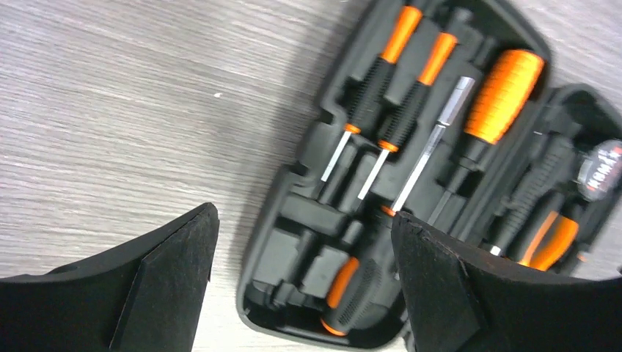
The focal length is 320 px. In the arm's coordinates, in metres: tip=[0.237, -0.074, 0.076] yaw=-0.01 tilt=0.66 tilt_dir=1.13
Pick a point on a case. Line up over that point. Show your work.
Case: pixel (316, 226)
Where the gripper would land: (283, 188)
Error right in the picture ~ 0.024 m
Error up in the picture ~ -0.033 m
Picture right, in the arm's axes = (cos(yaw), sin(yaw)) = (cos(-0.01), sin(-0.01)) = (1.000, -0.010)
Picture up, in the arm's axes = (-sin(yaw), cos(yaw)) = (0.010, 1.000)
Move = error right * picture right + error up * picture up = 0.024 * (1.000, -0.010) + (-0.033) * (0.010, 1.000) = (0.024, -0.033) m
Target = tip + move = (0.237, -0.074) + (0.024, -0.033) = (0.261, -0.107) m
Distance to move = sqrt(0.024**2 + (-0.033)**2) = 0.041 m
Already lined up (within 0.02 m)? 0.041 >= 0.02, so no
